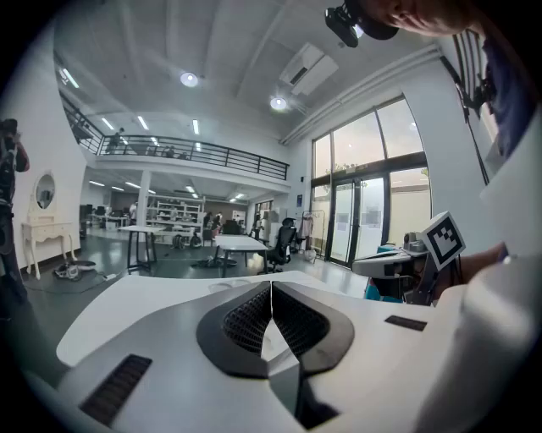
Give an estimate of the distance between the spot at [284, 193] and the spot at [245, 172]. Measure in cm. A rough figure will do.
186 centimeters
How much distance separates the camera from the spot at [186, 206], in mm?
4769 millimeters
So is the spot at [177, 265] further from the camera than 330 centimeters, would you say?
nope
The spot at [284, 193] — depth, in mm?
5307 millimeters
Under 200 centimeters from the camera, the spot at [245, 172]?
nope
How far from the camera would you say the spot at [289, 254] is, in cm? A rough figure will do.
228 centimeters
